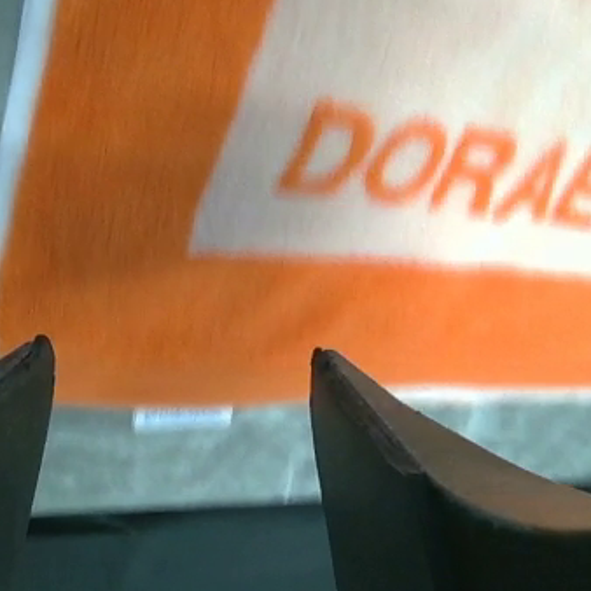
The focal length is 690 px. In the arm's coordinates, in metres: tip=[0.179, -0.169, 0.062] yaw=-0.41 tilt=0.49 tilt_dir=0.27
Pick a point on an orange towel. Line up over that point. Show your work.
Orange towel: at (422, 116)
Where the gripper would land: (123, 260)
Error right in the picture ≈ 0.086 m
Error up in the picture ≈ 0.031 m
Picture right, in the arm's axes = (cos(yaw), sin(yaw)) = (cos(-0.41), sin(-0.41)) = (0.917, -0.399)
Picture up, in the arm's axes = (-sin(yaw), cos(yaw)) = (0.399, 0.917)
Move = error right * picture right + error up * picture up = 0.086 * (0.917, -0.399) + 0.031 * (0.399, 0.917) = (0.091, -0.006) m
Goal = tip + move = (0.179, -0.169) + (0.091, -0.006) = (0.270, -0.175) m
Length of the move = sqrt(0.091^2 + (-0.006)^2) = 0.091 m
Lined up before the move (within 0.02 m)? 0.091 >= 0.02, so no
